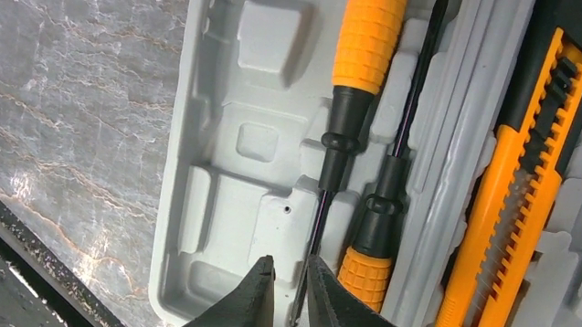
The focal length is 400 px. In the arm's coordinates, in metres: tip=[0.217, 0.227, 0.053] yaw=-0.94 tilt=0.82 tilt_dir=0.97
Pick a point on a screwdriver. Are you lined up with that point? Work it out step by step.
Screwdriver: at (372, 20)
Spot straight below the gripper: (325, 242)
Offset right in the image ≈ 0.026 m
Offset up in the image ≈ 0.090 m
Image right, in the arm's axes = (cos(yaw), sin(yaw)) = (cos(-0.94), sin(-0.94)) = (0.590, -0.808)
Image up, in the arm's axes = (-sin(yaw), cos(yaw)) = (0.808, 0.590)
Move = offset right · image right + offset up · image up = 0.026 · (0.590, -0.808) + 0.090 · (0.808, 0.590) = (0.088, 0.032) m
Target = tip + move = (0.217, 0.227) + (0.088, 0.032) = (0.305, 0.259) m
Distance to move = √(0.088² + 0.032²) = 0.094 m
Lined up (within 0.02 m)? 0.094 ≥ 0.02, so no
